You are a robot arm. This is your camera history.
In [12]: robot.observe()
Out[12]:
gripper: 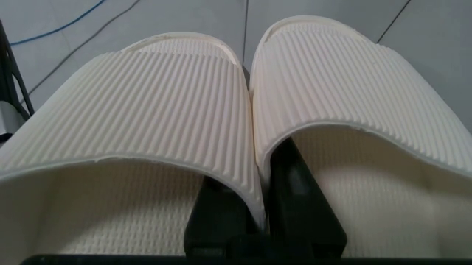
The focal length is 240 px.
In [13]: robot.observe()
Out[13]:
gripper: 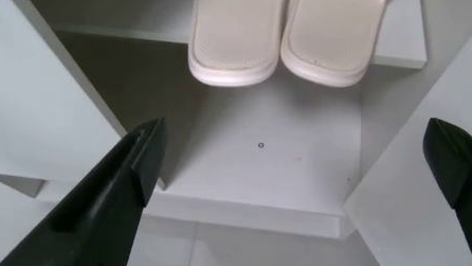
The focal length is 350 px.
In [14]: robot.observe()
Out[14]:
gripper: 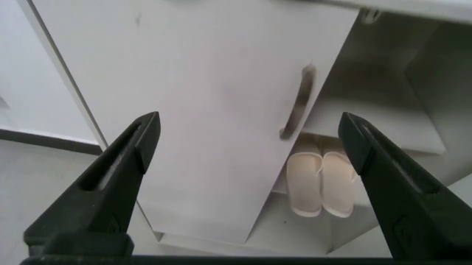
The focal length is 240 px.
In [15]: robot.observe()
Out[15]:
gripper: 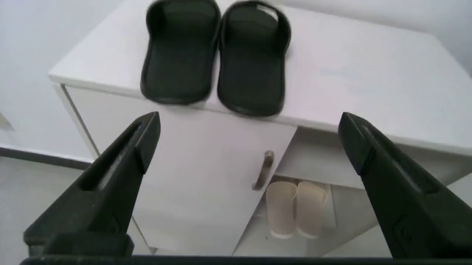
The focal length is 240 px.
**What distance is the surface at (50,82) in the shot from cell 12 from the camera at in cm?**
78.9 cm

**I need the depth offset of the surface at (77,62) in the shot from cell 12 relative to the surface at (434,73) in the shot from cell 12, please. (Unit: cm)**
44.5 cm

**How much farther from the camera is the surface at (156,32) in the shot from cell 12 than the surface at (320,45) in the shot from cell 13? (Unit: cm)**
57.8 cm

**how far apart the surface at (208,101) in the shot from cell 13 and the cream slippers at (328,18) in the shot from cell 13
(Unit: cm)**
24.7 cm

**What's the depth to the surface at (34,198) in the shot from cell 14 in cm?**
76.4 cm

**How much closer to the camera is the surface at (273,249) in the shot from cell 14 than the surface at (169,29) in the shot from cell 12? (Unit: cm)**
22.2 cm

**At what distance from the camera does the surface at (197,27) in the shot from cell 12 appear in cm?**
81.8 cm

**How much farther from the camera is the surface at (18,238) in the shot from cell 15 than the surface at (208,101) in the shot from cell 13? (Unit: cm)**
29.0 cm

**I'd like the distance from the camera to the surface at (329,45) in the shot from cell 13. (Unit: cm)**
24.0 cm

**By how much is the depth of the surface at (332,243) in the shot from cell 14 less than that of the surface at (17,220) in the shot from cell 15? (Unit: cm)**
18.1 cm

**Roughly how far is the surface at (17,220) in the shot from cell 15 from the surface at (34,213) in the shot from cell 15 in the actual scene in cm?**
5.8 cm

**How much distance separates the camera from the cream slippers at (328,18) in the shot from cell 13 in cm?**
24.8 cm

